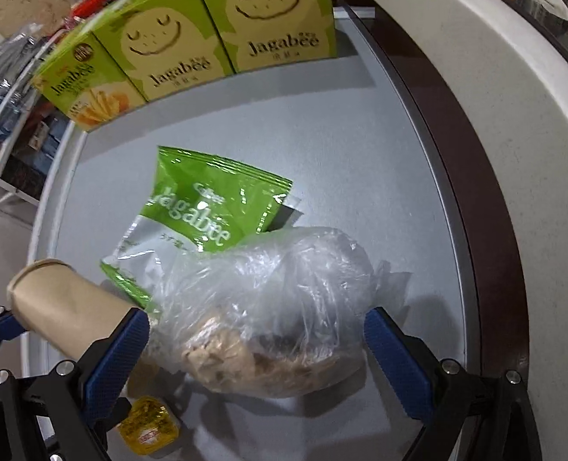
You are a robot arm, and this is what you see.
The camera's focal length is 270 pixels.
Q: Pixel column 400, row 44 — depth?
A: 14.1 cm.
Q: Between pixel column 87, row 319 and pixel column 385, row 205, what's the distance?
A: 18.2 cm.
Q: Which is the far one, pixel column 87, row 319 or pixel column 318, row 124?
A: Pixel column 318, row 124.
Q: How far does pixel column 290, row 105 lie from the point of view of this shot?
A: 20.0 cm.
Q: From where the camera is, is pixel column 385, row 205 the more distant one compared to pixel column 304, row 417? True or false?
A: True.
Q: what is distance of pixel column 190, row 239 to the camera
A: 14.8 cm.
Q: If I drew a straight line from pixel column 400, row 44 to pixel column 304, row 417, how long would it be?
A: 24.9 cm.
